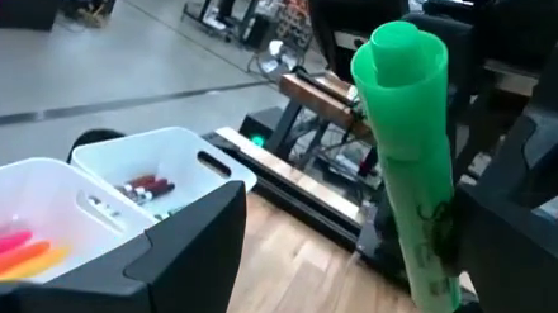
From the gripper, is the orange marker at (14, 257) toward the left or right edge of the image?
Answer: Left.
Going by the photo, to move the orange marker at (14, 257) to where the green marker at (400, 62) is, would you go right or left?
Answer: Right.
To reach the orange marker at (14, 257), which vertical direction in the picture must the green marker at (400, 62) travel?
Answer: Down.
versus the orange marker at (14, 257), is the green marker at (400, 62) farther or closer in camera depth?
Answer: Closer.
